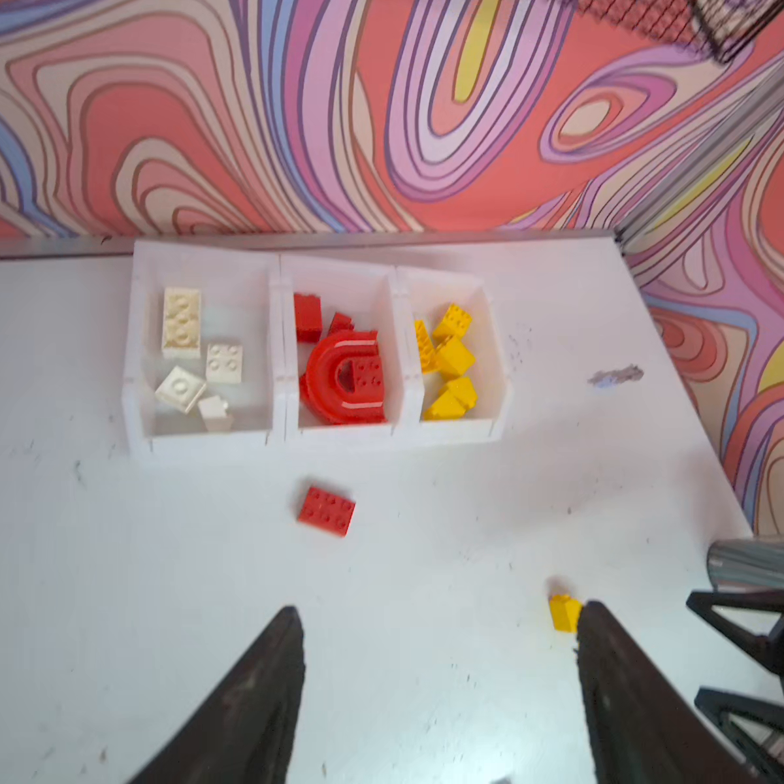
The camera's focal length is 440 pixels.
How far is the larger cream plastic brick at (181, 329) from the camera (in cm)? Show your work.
Physical size: about 7.0 cm
Endpoints: (181, 288), (181, 358)
Size in pixels = 358 - 288 = 70 px
Depth = focal length * physical size / size in pixels = 440 * 7.0 / 70 = 44.0 cm
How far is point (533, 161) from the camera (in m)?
0.604
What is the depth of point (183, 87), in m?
0.377
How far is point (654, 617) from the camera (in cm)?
54.2
